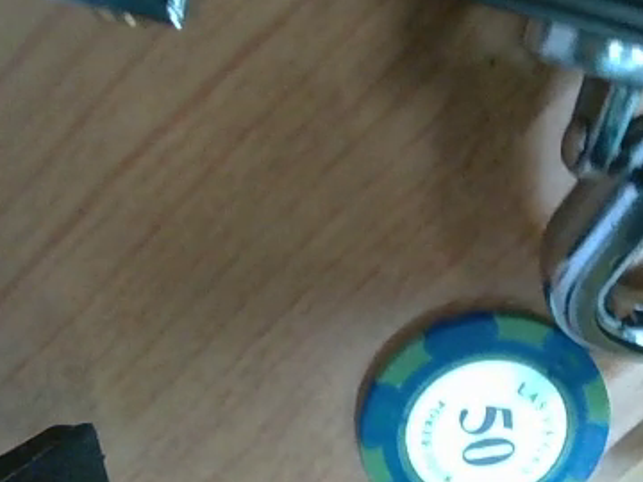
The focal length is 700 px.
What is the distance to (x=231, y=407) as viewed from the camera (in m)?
0.109

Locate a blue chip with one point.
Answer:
(486, 438)

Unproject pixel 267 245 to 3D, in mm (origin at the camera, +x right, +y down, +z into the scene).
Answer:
(-7, 1, 101)

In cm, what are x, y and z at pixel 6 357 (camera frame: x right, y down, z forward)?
(-4.5, 1.7, 10.5)

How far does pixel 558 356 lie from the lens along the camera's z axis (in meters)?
0.104

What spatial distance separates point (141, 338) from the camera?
105 millimetres

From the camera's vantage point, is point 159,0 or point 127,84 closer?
point 159,0

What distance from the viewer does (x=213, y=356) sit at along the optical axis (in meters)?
0.106

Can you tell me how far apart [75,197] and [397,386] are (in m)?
0.053

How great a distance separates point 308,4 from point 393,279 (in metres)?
0.040

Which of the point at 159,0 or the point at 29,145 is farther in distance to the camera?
the point at 29,145

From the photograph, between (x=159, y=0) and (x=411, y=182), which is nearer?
(x=159, y=0)

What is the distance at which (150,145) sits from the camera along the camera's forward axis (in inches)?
3.77

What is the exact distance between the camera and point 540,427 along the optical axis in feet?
0.355

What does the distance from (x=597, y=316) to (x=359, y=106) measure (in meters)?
0.042

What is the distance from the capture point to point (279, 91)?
3.69 inches

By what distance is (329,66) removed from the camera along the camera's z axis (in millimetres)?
93
